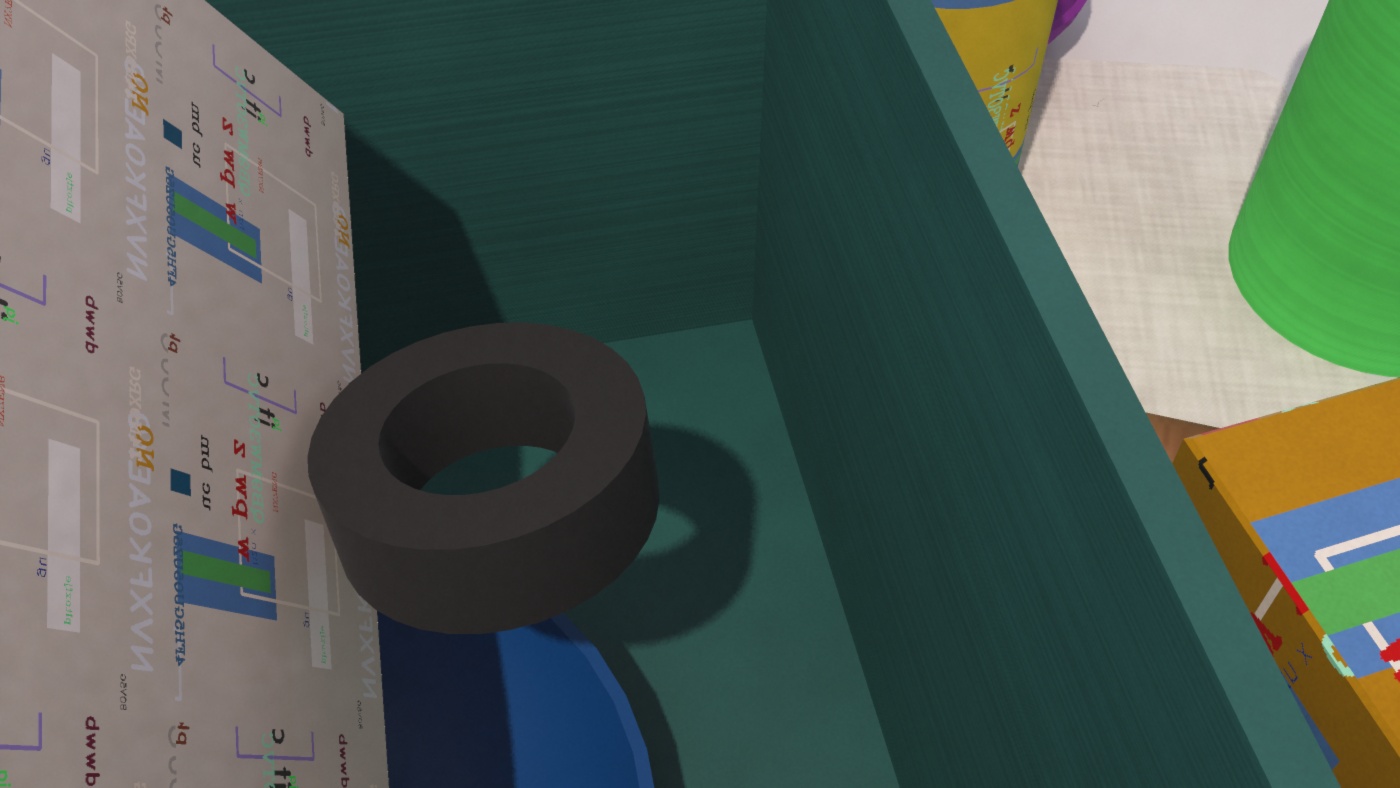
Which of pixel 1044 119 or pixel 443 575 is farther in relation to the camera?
pixel 1044 119

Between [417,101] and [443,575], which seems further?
[417,101]

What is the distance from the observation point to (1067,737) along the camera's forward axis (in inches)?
8.24

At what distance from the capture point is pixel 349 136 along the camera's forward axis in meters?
0.331

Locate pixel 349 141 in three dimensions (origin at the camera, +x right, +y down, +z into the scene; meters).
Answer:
(-0.084, -0.060, 0.332)

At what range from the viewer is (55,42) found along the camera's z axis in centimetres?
19.5

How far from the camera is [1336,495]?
7.86 inches

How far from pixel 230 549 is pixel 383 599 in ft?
0.081

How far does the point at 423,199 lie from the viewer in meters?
0.351

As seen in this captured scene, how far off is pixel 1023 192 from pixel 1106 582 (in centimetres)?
6.0

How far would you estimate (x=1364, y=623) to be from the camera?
187 mm

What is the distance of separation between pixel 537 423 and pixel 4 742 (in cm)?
10.5

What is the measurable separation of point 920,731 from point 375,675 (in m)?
0.120

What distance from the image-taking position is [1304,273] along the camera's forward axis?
1.300ft

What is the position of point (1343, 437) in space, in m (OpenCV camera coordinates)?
(0.095, 0.006, 0.206)

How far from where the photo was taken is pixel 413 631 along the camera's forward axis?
12.97 inches

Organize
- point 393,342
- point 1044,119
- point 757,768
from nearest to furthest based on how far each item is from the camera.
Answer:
point 757,768
point 393,342
point 1044,119

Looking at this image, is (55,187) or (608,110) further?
(608,110)

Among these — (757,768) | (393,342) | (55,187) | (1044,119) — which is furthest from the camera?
(1044,119)

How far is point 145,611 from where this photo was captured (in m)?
0.186

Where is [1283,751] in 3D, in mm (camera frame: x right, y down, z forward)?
(64, 39, 153)

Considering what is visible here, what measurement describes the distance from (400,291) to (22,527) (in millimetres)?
211

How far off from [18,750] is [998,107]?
300mm
